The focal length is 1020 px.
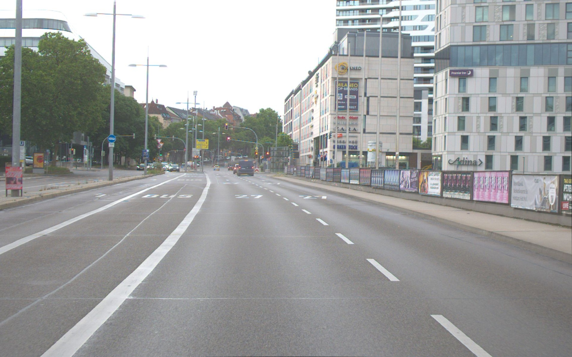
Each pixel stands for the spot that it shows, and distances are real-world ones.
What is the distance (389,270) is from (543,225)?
9490 millimetres

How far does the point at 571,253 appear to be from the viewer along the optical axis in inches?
650

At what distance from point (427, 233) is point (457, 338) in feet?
42.3

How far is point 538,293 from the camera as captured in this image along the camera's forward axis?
39.7 ft

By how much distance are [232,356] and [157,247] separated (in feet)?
32.8

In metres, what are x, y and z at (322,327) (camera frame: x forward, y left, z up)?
(9.51, -0.36, -1.41)

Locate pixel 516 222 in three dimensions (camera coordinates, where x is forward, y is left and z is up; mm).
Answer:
(24347, -5537, -1129)

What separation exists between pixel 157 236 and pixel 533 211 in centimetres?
1072

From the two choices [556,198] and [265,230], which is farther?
[556,198]

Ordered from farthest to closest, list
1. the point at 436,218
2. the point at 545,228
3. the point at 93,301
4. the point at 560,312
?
the point at 436,218 > the point at 545,228 > the point at 93,301 > the point at 560,312

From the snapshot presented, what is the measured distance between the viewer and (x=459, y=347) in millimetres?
8516

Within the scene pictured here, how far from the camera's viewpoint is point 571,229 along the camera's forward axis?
2154 cm

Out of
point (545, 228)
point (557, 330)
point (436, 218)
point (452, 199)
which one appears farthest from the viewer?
point (452, 199)

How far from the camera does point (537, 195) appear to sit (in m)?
25.5

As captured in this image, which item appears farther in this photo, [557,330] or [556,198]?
[556,198]

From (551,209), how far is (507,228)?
2896mm

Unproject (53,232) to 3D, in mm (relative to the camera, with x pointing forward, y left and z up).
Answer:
(21334, 4825, -1192)

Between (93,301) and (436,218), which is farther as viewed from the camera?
(436,218)

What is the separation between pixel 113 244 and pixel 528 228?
8953 mm

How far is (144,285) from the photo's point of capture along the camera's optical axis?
41.7ft

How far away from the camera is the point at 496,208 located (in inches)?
1163

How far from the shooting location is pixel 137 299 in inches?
443

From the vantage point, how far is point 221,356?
809 centimetres
